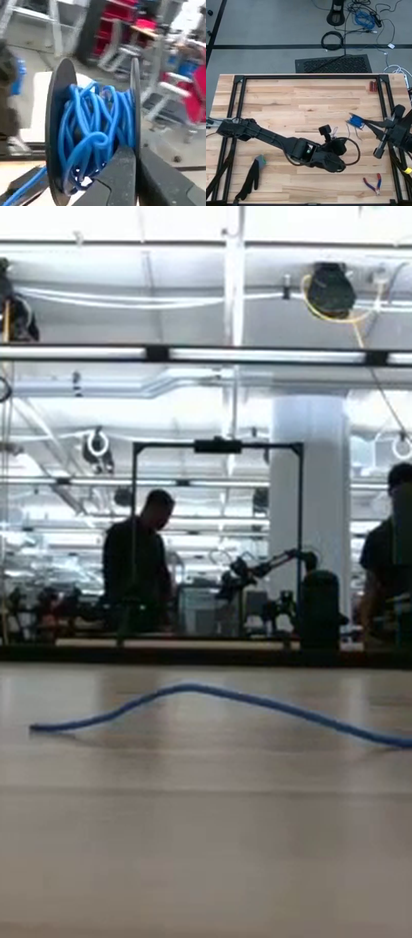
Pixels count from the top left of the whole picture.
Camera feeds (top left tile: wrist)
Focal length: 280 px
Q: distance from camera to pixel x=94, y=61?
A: 485.9 centimeters
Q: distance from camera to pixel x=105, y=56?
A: 390.3 centimeters
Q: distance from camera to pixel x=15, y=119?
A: 73.2 centimeters
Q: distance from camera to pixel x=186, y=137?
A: 335.8 centimeters
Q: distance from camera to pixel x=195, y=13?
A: 337.9 centimeters
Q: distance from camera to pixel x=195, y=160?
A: 289.4 centimeters
